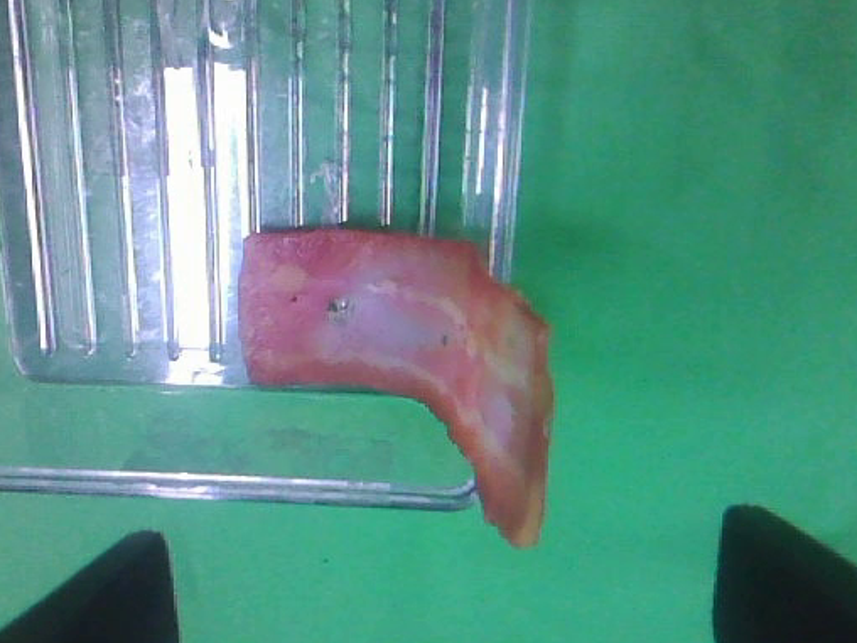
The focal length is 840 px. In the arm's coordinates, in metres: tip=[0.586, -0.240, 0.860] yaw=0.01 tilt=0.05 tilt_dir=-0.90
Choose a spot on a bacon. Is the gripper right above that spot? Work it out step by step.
Bacon: pixel (398, 314)
Going straight down, the gripper lands at: (411, 328)
Error right in the picture ≈ -0.003 m
Error up in the picture ≈ 0.003 m
Picture right, in the arm's axes = (cos(yaw), sin(yaw)) = (cos(0.01), sin(0.01)) = (1.000, 0.010)
Picture up, in the arm's axes = (-sin(yaw), cos(yaw)) = (-0.010, 1.000)
Move = error right × picture right + error up × picture up = -0.003 × (1.000, 0.010) + 0.003 × (-0.010, 1.000) = (-0.003, 0.003) m
New position = tip + move = (0.586, -0.240) + (-0.003, 0.003) = (0.583, -0.237) m
Length of the move = √((-0.003)² + 0.003²) = 0.004 m
Lined up (within 0.02 m)? 0.004 < 0.02, so yes
